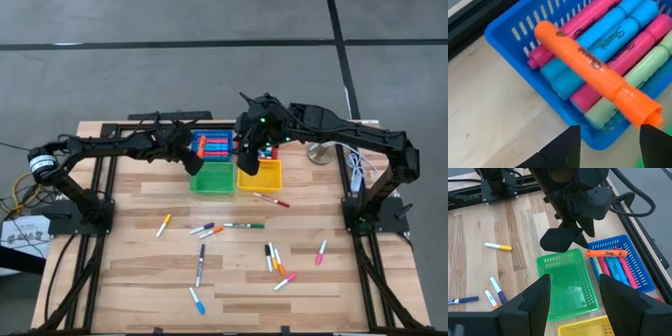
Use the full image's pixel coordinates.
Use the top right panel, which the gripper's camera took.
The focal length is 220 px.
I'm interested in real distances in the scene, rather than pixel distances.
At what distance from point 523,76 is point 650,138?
0.089 m

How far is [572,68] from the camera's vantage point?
150mm

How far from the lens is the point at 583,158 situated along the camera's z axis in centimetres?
17.5

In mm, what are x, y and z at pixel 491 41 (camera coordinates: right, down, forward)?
(-44, -28, 152)

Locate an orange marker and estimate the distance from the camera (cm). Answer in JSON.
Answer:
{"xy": [595, 69], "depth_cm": 13.6}

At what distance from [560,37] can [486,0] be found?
9.6cm

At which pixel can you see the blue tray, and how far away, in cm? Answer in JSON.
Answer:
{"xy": [522, 25], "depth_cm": 17.6}

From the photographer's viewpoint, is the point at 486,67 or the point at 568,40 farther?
the point at 486,67

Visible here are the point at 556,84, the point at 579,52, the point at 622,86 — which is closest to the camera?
the point at 622,86

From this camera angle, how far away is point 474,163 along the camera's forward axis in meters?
0.184

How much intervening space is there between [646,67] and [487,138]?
147 mm

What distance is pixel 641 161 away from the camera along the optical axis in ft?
0.383

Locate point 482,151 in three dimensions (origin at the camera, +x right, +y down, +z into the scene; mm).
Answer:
(-63, 56, 187)

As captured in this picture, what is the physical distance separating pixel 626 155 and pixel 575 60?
9.2cm

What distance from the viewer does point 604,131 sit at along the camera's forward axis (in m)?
0.142

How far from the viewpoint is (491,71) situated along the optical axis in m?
0.209

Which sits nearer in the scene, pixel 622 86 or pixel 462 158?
pixel 622 86

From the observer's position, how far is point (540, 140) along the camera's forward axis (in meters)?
0.184

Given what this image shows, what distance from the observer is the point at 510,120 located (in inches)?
7.58
